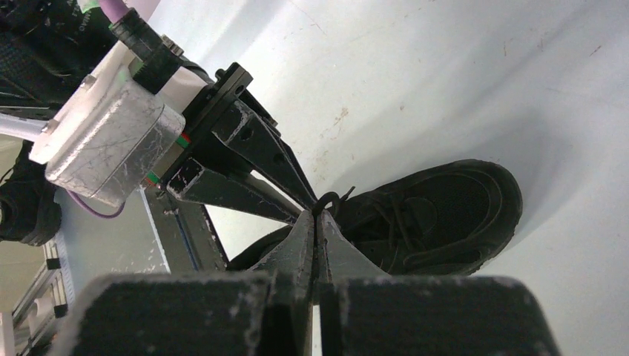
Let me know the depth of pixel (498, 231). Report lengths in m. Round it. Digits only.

0.25

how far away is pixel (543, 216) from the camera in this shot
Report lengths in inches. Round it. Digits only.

11

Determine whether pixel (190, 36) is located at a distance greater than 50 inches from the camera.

no

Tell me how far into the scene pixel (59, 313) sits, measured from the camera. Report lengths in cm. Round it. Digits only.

72

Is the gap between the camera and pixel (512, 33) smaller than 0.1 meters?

no

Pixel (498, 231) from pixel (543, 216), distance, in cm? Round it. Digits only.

6

